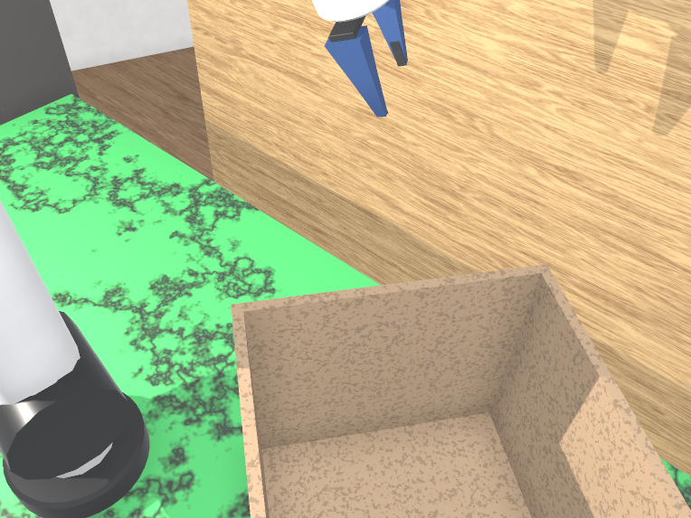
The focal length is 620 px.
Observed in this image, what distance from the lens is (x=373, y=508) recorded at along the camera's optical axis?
1.937 ft

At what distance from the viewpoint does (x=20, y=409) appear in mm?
472

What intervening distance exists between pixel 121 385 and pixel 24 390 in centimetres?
21.4

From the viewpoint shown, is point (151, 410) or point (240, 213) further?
point (240, 213)

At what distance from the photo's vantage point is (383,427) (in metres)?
0.645

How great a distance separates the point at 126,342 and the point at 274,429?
227 mm

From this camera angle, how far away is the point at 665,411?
3.243ft

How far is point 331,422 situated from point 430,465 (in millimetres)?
107

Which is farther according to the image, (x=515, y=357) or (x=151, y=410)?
(x=151, y=410)

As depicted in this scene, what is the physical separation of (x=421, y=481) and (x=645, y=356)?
1.702 ft

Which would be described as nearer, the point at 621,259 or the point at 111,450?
the point at 111,450

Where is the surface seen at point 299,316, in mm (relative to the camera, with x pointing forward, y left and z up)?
(492, 36, -46)

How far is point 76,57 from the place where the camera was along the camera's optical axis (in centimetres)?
250.1

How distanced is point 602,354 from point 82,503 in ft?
2.605

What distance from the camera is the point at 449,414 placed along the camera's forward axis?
653 millimetres

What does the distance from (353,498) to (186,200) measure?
0.496 metres

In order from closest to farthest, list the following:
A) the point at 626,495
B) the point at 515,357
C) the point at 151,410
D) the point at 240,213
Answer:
1. the point at 626,495
2. the point at 515,357
3. the point at 151,410
4. the point at 240,213

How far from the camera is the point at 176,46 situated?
104.98 inches

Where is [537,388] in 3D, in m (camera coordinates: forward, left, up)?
(0.544, -0.167, -0.112)

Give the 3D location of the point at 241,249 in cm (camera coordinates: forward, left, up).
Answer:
(83.1, 13.9, 1.2)

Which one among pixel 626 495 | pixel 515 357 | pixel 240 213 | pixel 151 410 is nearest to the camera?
pixel 626 495

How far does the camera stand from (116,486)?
571 mm

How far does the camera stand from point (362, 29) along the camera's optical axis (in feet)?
1.683
